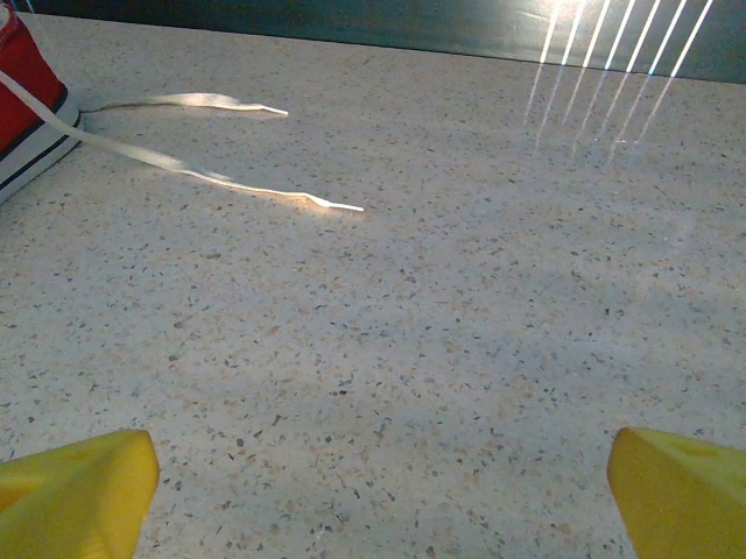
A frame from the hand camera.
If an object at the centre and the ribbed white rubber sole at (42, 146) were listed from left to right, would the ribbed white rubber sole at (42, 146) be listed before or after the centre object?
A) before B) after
A
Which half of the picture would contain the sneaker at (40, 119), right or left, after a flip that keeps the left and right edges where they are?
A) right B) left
B
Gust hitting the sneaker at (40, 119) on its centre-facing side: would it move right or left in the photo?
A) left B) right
A
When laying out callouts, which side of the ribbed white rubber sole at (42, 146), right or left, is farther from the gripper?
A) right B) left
B
